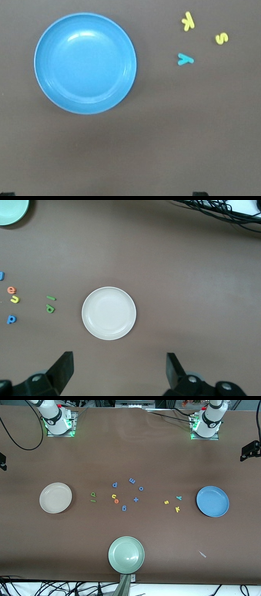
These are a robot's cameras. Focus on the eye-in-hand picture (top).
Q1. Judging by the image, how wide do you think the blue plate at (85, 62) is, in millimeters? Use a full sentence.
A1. The breadth of the blue plate at (85, 62) is about 197 millimeters.

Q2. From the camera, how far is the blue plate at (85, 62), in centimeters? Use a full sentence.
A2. Seen from the camera, the blue plate at (85, 62) lies at a depth of 59.7 centimeters.

